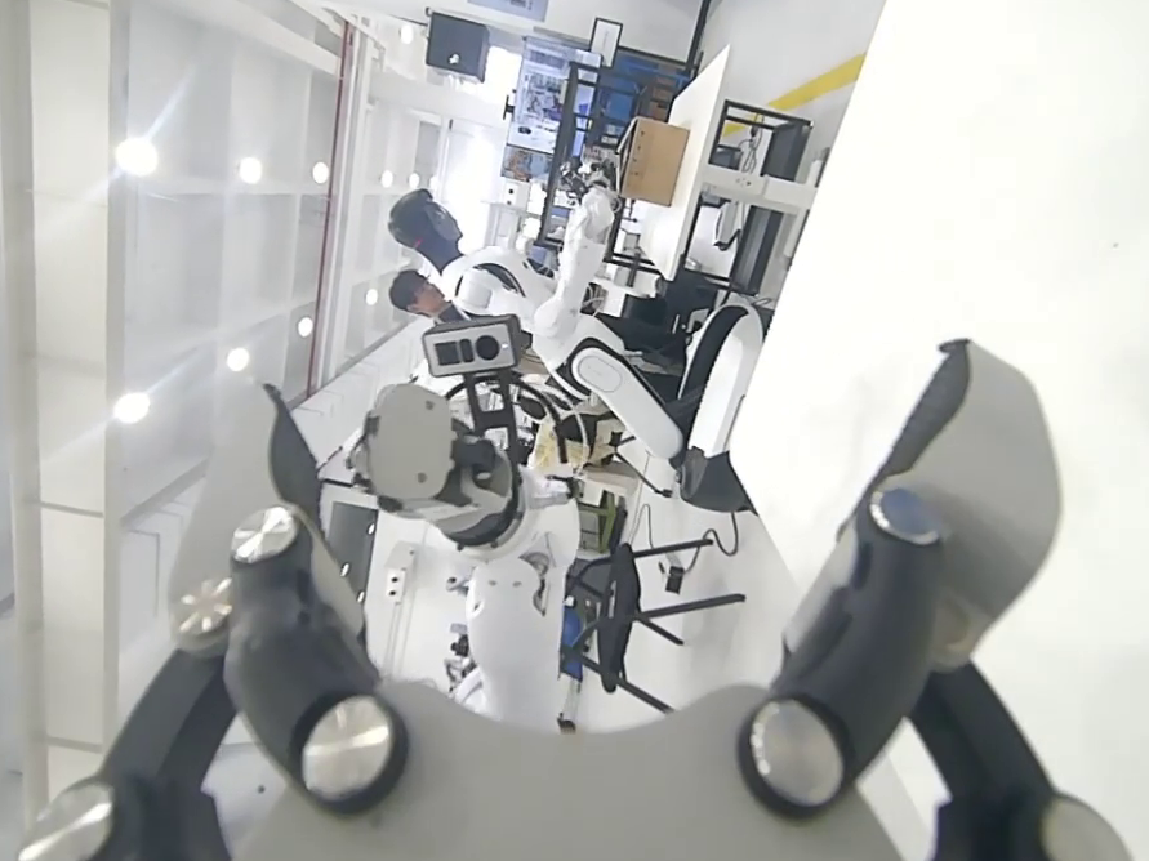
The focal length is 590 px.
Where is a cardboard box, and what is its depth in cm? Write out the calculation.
Pixel: (654, 145)
Edge pixels: (640, 199), (659, 121)
Apparent span = √((659 − 640)² + (199 − 121)²) = 80 px
Physical span ≈ 21.7 cm
Distance = focal length × physical span / apparent span = 590 × 21.7 / 80 = 160.0 cm
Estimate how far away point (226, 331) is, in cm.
447.3
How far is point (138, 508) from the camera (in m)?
4.019
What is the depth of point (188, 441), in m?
4.320
